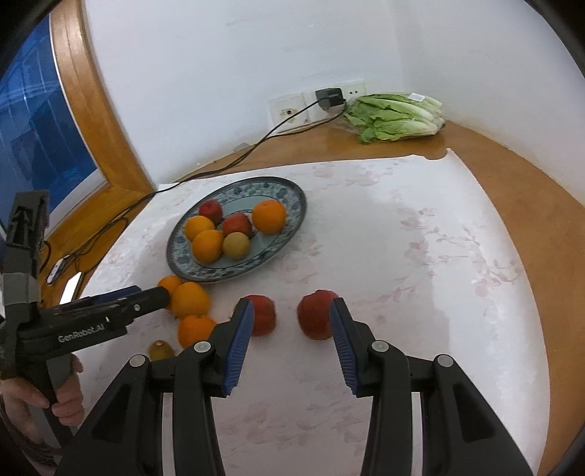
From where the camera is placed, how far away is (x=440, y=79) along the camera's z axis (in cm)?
35.8

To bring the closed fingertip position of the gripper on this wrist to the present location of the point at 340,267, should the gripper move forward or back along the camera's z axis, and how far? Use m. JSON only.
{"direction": "forward", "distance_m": 0.062}

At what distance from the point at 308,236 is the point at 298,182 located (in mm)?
113

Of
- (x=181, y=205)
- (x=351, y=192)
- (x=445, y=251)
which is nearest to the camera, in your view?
(x=445, y=251)

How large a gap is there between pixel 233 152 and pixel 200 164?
0.08 metres

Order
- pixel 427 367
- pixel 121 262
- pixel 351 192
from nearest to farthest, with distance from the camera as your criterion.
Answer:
pixel 427 367, pixel 351 192, pixel 121 262

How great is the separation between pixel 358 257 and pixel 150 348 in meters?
0.20

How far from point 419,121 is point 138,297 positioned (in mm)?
475

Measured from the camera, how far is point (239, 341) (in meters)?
0.09

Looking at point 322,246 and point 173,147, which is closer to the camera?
point 322,246

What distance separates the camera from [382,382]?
5.8 cm

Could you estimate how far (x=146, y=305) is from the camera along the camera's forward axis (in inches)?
5.74

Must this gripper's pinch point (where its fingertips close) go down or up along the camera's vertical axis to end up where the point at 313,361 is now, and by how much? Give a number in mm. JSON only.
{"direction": "down", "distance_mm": 43}

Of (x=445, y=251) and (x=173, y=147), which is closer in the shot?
(x=445, y=251)

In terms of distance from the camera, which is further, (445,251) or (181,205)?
(181,205)

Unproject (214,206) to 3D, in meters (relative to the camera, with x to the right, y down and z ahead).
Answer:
(-0.095, -0.048, 0.261)

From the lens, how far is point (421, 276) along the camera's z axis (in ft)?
0.53

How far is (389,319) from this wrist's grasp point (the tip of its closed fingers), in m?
0.07

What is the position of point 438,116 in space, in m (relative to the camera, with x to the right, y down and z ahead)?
(0.293, -0.259, 0.325)

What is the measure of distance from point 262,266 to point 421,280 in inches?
5.64

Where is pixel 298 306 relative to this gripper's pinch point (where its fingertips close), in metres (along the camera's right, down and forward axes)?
(0.003, 0.005, 0.023)

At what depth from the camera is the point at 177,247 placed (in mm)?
250

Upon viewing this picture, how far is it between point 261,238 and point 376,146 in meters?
0.27

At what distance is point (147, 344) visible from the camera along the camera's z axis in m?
0.18

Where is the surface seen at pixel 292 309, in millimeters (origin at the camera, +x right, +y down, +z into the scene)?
(0, 50, 174)

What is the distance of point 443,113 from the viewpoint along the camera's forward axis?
1.360ft

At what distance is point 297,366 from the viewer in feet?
0.46
